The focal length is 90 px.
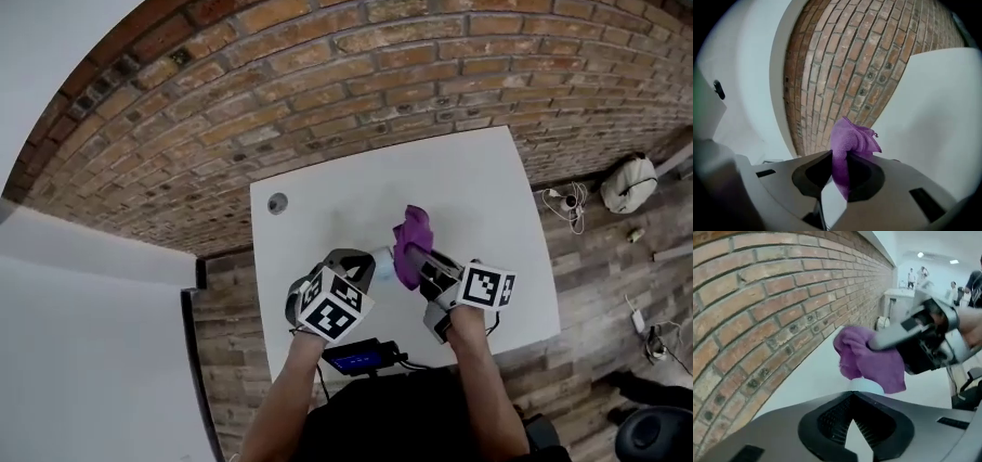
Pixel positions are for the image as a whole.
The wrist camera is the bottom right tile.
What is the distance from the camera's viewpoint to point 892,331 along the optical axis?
4.56 inches

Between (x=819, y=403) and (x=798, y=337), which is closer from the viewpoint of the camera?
(x=819, y=403)

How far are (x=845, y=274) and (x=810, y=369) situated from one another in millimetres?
640

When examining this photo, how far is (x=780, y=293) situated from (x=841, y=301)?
402 mm

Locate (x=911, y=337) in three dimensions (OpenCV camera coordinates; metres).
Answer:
(0.099, -0.012, 0.105)

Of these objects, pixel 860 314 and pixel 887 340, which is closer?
pixel 887 340

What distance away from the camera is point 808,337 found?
44.7 cm

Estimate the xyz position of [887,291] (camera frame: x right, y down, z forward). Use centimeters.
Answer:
(98.8, -114.3, 163.3)

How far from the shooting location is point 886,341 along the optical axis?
11.7 cm

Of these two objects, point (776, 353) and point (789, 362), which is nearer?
point (776, 353)

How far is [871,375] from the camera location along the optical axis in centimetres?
12.6

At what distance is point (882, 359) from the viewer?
0.122m

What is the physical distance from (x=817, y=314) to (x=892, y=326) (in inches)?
16.13

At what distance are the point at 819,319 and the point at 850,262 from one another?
0.518 meters

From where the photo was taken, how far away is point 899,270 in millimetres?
2412

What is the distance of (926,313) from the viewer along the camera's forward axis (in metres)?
0.103

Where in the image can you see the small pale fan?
(867, 385)

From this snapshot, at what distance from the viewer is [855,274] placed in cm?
66.4
